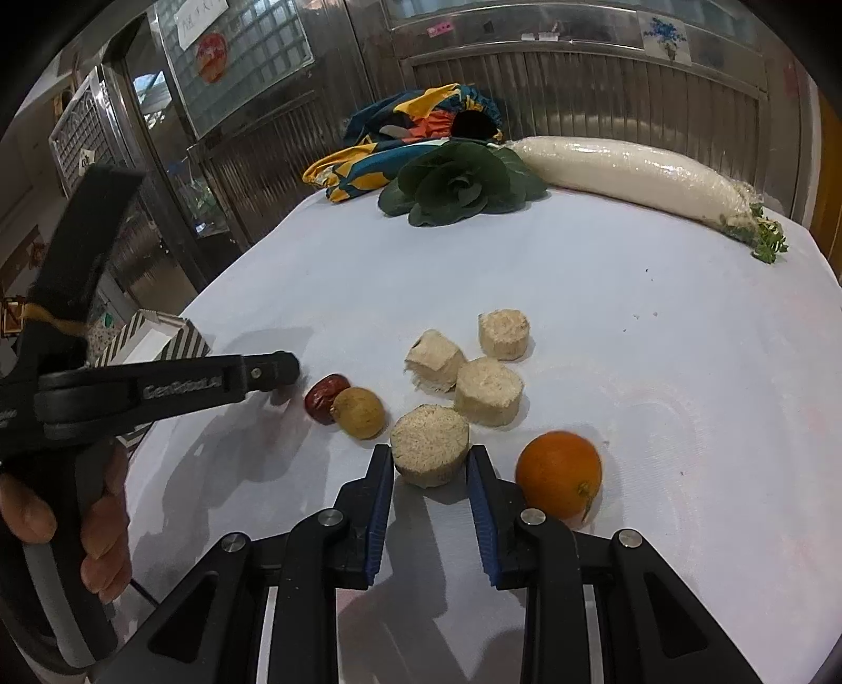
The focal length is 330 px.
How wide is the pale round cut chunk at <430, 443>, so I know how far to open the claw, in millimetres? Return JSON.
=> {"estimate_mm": 29}
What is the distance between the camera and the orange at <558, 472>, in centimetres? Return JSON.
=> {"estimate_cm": 10}
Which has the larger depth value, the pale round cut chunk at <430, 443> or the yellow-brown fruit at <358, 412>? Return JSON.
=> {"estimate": "yellow-brown fruit"}
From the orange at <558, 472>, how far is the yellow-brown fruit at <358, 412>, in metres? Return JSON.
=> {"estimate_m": 0.09}
